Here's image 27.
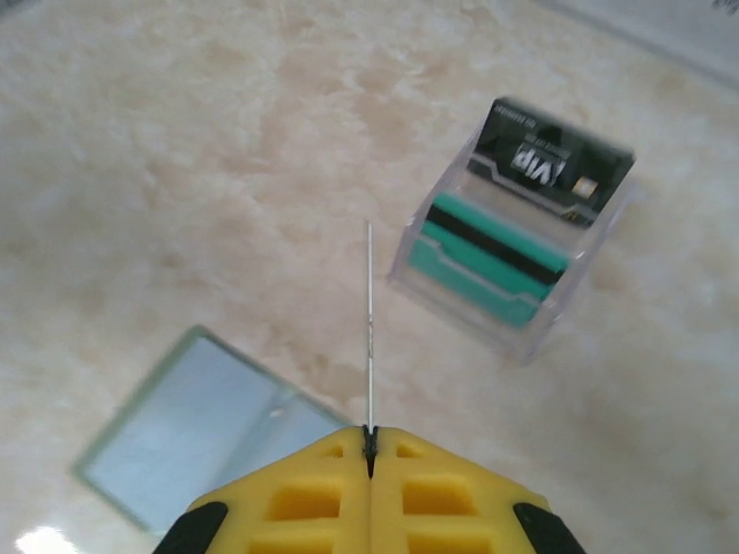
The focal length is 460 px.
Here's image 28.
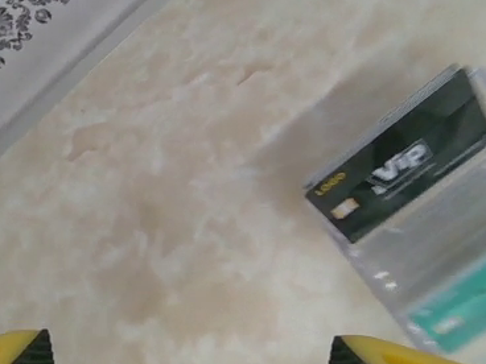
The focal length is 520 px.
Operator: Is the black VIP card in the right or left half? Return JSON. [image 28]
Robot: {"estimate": "right"}
